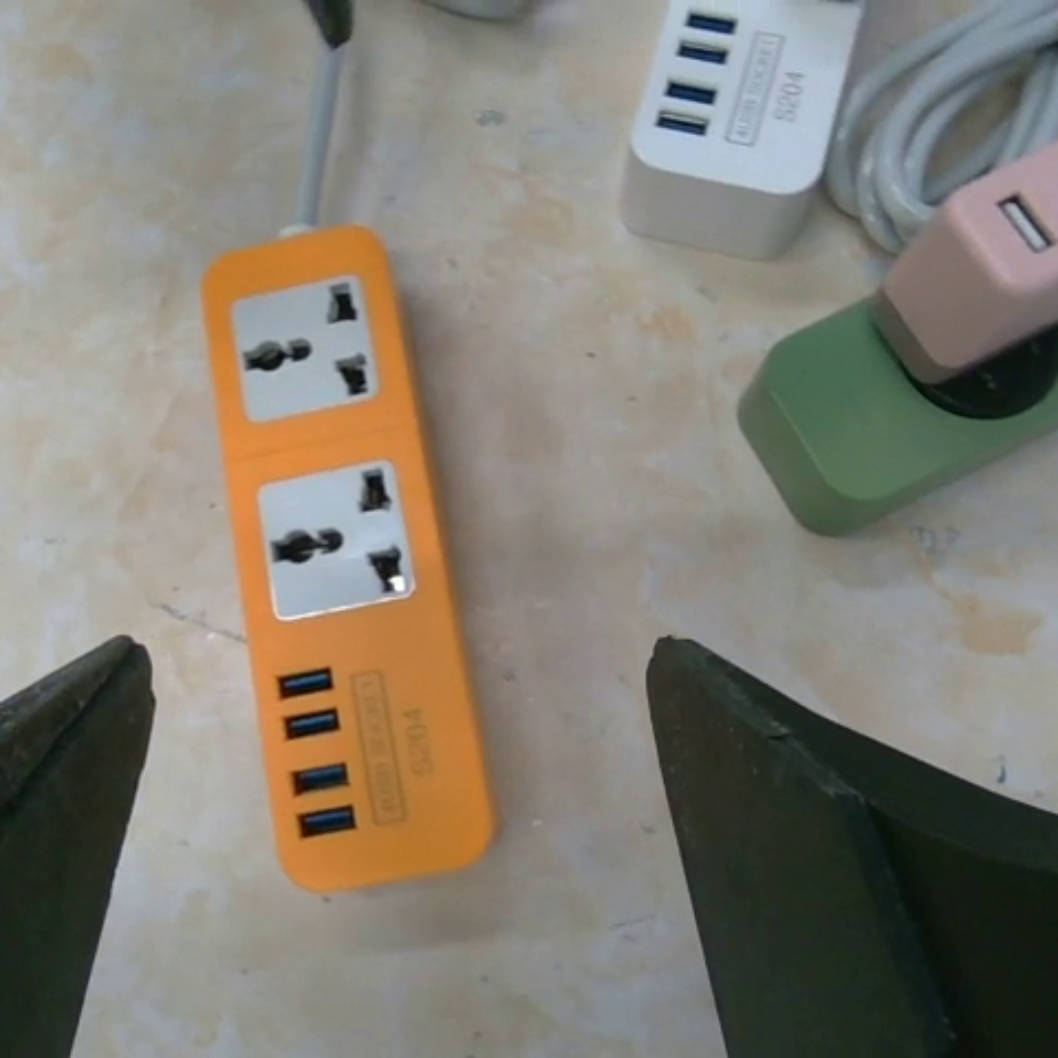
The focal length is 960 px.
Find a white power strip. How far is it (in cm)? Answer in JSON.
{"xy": [743, 87], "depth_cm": 24.2}
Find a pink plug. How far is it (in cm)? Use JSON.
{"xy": [1037, 236], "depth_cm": 17.9}
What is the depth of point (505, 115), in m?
0.283
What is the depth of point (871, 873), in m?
0.079
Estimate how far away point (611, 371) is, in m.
0.261
